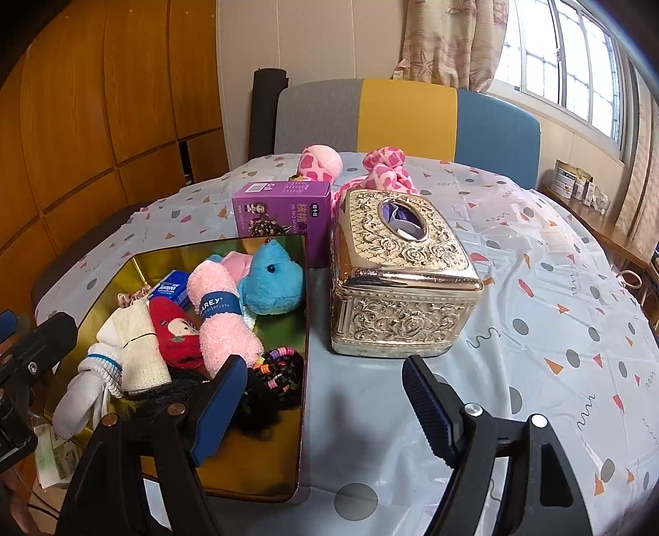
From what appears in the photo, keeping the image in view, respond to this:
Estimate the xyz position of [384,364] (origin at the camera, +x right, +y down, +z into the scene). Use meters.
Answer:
(0.056, 0.071, 0.223)

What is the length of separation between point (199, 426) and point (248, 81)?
1.575m

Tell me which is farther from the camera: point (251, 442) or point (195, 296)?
point (195, 296)

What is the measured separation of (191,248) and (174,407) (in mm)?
287

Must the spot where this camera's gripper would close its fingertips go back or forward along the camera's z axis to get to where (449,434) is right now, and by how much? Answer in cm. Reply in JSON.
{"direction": "back", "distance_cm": 6.7}

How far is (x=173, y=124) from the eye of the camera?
0.886 meters

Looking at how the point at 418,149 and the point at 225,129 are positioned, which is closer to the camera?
the point at 418,149

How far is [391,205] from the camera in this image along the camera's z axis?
246 millimetres

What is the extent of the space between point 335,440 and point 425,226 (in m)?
0.196

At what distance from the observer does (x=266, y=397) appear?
181 millimetres

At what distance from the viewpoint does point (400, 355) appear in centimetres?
22.0

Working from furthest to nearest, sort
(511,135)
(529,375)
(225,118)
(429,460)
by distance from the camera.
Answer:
(225,118) > (511,135) > (529,375) > (429,460)

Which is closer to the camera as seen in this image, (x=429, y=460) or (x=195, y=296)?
(x=429, y=460)

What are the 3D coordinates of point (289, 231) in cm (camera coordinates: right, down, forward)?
(-4.2, -6.8, 30.3)

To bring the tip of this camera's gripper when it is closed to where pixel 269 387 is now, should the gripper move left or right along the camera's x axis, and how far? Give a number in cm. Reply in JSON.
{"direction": "left", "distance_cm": 4.3}

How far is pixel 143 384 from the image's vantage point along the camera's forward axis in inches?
6.21

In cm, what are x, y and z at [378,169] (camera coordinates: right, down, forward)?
(6.8, -14.7, 28.5)

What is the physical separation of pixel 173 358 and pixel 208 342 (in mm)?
42

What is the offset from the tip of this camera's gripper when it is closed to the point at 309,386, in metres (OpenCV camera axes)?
(-0.014, 0.049, 0.077)

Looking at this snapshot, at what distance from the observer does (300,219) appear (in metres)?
0.291

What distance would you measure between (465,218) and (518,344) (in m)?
0.330

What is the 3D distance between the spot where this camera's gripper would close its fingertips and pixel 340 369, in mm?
99

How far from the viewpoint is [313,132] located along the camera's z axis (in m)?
0.896

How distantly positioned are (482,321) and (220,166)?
1.550m

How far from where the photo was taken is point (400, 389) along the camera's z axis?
0.666 ft

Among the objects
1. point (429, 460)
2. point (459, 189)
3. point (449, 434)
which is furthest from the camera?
point (459, 189)

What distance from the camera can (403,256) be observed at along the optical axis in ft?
0.582
